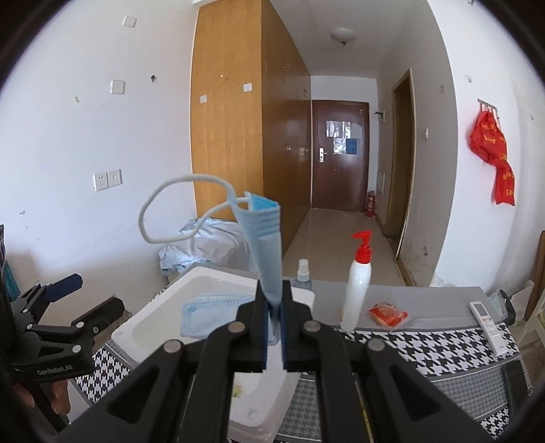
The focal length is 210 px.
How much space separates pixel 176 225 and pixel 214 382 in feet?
5.017

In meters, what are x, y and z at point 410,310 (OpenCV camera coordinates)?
(0.318, 0.182, 0.383)

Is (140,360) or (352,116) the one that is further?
(352,116)

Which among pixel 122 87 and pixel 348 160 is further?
pixel 348 160

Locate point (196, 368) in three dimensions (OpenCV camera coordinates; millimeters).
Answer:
(-29, 52, 63)

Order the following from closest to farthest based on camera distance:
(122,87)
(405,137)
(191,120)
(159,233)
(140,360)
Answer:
(140,360), (122,87), (159,233), (191,120), (405,137)

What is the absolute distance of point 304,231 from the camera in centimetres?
284.7

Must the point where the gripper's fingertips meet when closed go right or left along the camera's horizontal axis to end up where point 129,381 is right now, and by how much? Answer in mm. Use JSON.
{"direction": "left", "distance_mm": 49}

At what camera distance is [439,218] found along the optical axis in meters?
1.114

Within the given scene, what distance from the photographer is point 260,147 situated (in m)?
1.300

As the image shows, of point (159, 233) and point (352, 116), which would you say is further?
point (352, 116)

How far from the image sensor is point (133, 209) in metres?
1.020

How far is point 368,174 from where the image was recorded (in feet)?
11.057

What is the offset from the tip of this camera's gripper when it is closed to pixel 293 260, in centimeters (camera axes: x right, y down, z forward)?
(20.5, 25.7, 200.3)

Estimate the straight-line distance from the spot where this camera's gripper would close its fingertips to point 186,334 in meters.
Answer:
0.082

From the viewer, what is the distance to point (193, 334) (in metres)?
0.138

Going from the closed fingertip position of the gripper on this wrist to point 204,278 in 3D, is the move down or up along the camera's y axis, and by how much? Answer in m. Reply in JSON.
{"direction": "down", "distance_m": 0.029}

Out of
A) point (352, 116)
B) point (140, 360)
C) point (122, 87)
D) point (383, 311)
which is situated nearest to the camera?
point (140, 360)

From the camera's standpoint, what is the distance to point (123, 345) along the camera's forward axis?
5.72 inches

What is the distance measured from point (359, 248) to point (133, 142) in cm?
124.8

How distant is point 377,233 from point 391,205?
0.483m

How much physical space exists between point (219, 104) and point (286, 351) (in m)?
1.560

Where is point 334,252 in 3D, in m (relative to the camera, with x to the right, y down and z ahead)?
(0.689, 0.229, 2.275)

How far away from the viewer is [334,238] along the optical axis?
2.618m

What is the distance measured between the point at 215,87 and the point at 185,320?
157.7cm

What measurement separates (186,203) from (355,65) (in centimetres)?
315.7

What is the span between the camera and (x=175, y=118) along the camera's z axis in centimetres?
120.4
